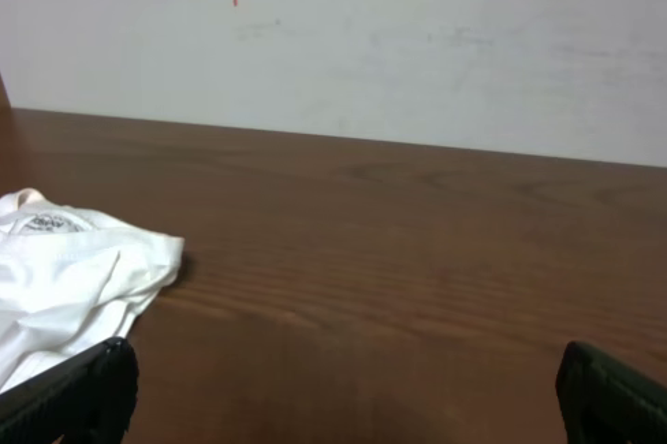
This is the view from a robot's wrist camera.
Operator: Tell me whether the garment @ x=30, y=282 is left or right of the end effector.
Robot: Left
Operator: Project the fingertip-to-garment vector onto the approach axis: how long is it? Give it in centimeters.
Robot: 17.3 centimeters
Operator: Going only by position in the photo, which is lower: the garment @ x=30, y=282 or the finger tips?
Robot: The finger tips
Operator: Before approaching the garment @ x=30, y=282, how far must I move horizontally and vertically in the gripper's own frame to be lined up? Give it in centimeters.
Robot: Left: 21.0 centimeters, down: 10.5 centimeters
